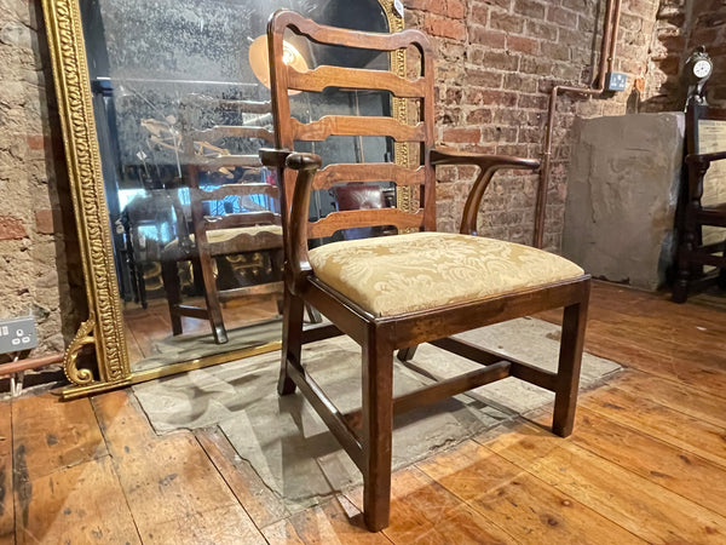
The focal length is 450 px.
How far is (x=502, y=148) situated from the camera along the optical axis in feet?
7.55

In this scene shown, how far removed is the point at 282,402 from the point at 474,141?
1.54 meters

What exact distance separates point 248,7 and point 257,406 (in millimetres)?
1288

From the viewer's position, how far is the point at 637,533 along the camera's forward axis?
2.82 feet

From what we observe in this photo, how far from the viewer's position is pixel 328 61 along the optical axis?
1.66 meters

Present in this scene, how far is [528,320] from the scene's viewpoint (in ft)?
6.66

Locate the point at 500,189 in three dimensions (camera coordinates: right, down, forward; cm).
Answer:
(73, -44, 238)

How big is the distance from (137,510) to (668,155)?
264 cm

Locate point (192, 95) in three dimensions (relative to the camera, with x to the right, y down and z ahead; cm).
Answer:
(-55, -57, 145)

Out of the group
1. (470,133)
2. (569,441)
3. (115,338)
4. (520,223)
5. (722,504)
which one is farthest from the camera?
(520,223)

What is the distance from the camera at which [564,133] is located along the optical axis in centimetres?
264

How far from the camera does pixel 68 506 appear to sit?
0.93m

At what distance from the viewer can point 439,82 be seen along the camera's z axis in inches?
78.6

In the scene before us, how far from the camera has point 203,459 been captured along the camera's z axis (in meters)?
1.08

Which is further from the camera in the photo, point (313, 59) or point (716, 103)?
point (716, 103)

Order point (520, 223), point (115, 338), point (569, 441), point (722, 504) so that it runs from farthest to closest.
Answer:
point (520, 223) → point (115, 338) → point (569, 441) → point (722, 504)

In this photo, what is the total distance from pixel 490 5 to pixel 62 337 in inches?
86.9

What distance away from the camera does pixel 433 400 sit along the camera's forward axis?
1044mm

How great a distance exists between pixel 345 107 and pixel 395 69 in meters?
0.29

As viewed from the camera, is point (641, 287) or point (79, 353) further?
point (641, 287)

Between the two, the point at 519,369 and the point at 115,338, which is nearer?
the point at 519,369

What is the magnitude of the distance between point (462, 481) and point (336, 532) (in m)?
0.31

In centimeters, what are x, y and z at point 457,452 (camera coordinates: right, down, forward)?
(23, 44, 110)
